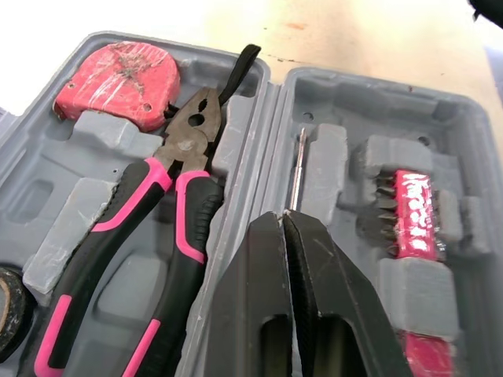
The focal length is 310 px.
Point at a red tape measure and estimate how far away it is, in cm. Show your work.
Position in the image: (118, 78)
Edge pixels: (73, 76), (178, 92)
Span in pixels = √((178 - 73)² + (92 - 76)²) = 106 px
Physical span ≈ 5.6 cm
Distance = focal length · physical span / span in pixels = 310 · 5.6 / 106 = 16.4 cm
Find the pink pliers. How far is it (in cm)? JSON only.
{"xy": [200, 206], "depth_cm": 13.0}
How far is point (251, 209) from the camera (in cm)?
12.5
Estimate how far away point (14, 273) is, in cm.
11.6
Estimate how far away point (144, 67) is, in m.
0.166
